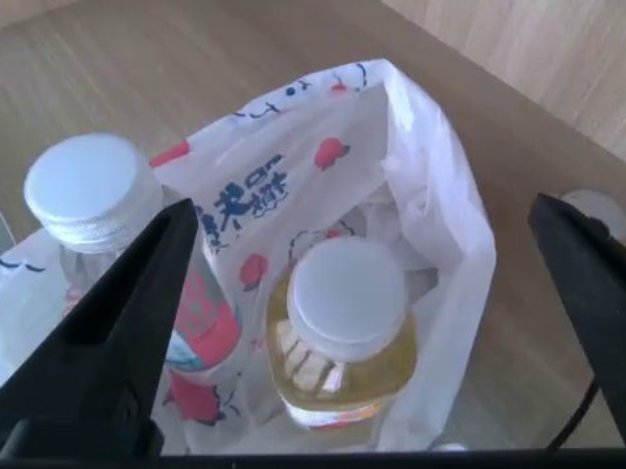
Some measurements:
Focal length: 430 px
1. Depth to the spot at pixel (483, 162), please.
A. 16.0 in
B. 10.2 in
A
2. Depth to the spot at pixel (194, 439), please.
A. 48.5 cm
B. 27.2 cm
B
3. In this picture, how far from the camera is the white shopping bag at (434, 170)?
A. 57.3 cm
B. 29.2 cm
B
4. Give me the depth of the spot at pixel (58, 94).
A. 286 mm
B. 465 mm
B
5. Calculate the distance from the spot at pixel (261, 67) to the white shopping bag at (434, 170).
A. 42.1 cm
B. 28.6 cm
B
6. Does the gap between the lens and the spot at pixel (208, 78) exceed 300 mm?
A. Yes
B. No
A
